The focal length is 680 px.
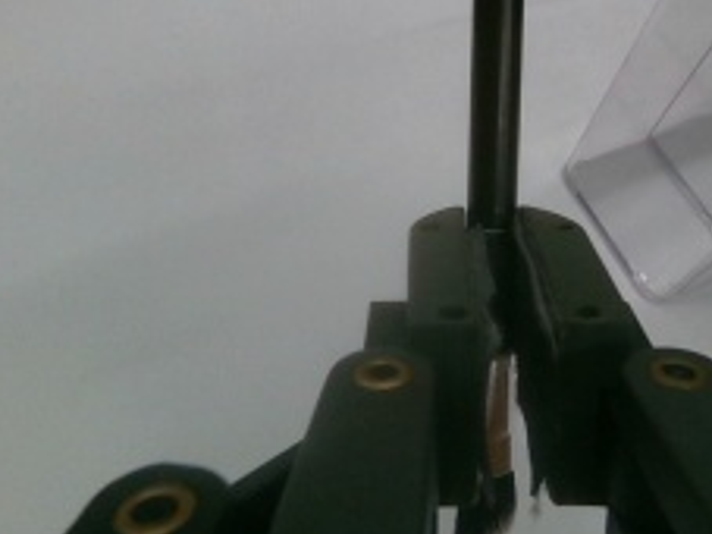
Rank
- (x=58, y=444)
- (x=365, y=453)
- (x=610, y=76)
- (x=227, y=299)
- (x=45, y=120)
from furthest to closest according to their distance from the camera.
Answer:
(x=610, y=76), (x=45, y=120), (x=227, y=299), (x=58, y=444), (x=365, y=453)

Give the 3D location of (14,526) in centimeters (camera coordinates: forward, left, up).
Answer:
(17.1, 7.9, -6.0)

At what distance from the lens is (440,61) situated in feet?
0.825

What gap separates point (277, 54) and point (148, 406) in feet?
0.425

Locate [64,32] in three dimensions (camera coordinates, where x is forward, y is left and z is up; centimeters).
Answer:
(24.1, 10.0, 8.1)

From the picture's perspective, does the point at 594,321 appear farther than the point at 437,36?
No

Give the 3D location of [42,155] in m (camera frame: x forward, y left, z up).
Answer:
(0.218, 0.095, 0.035)

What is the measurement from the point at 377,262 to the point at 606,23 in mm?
153

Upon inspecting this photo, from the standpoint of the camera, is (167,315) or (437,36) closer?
(167,315)

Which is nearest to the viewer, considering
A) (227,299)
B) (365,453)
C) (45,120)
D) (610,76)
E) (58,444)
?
(365,453)

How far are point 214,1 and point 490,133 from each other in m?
0.204

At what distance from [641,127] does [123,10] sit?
0.602 feet

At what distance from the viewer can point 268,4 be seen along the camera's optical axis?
0.256 m

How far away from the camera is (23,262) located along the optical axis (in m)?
0.201

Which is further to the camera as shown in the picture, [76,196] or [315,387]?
[76,196]

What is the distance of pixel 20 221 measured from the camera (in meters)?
0.207

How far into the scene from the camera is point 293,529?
5.5 cm

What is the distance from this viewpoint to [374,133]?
0.233 meters

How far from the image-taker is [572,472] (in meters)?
0.079

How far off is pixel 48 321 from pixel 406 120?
0.417ft

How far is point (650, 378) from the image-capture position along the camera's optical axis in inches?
2.70

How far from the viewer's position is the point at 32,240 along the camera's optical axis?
0.205 meters

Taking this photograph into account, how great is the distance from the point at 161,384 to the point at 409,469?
140 mm
